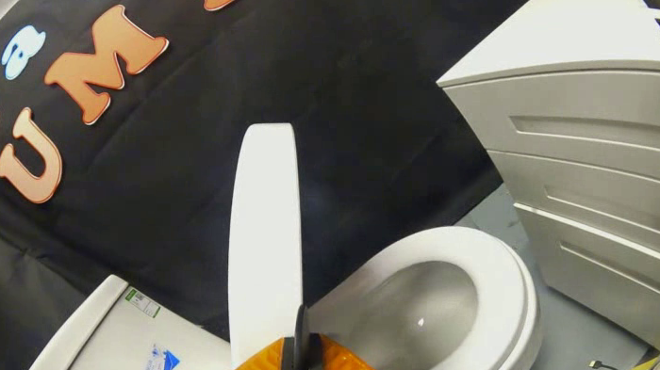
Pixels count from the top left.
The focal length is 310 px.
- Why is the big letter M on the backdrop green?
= It's orange, not green.
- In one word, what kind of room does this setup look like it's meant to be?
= Bathroom
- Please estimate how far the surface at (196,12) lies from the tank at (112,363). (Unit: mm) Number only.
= 1043
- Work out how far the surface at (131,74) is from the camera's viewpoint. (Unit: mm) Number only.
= 747
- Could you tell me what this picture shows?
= A tilted view shows a white toilet beside a light-coloured drawer unit, in front of a black backdrop with colourful letters on it.
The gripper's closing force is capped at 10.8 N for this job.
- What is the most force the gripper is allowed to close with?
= 10.8 N
